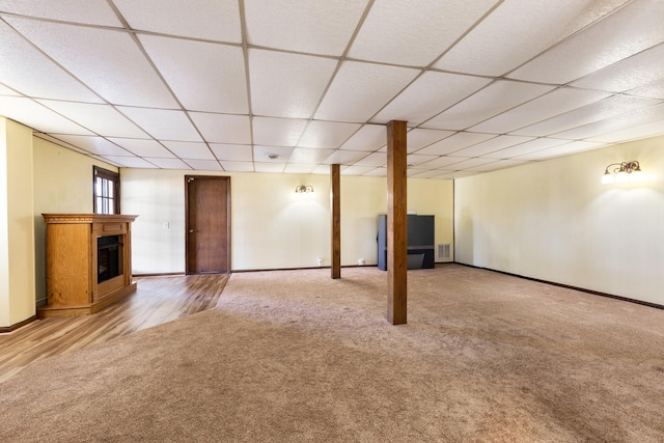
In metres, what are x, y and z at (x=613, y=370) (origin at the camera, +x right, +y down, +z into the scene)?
(2.37, 1.26, 2.34)

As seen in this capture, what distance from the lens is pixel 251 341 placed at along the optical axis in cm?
291

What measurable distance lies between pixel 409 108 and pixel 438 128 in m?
0.83

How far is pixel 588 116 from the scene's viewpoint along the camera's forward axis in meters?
3.21

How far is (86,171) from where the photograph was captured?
505 centimetres

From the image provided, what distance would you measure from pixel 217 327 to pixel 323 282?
8.51 ft

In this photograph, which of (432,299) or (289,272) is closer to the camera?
(432,299)

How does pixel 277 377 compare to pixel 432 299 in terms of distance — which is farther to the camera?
pixel 432 299

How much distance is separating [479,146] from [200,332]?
4.79 meters

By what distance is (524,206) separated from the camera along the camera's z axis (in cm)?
596

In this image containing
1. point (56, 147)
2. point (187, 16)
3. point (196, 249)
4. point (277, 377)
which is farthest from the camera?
point (196, 249)

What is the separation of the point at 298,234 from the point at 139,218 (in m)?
3.58

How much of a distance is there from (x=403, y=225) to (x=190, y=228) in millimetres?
5220

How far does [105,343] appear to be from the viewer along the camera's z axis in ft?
9.44

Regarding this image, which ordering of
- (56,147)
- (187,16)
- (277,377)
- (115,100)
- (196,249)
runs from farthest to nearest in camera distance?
(196,249)
(56,147)
(115,100)
(277,377)
(187,16)

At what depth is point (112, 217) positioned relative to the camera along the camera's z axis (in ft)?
14.4

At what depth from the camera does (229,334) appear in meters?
3.10

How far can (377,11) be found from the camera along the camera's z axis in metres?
1.59

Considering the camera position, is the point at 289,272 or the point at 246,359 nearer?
the point at 246,359

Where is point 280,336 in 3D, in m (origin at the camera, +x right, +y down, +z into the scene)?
(-0.56, 1.26, 3.04)

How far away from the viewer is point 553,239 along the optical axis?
17.7 feet

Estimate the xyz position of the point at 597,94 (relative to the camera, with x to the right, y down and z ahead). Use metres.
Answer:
(2.54, -1.21, 2.66)

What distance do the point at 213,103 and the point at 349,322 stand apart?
2909 mm
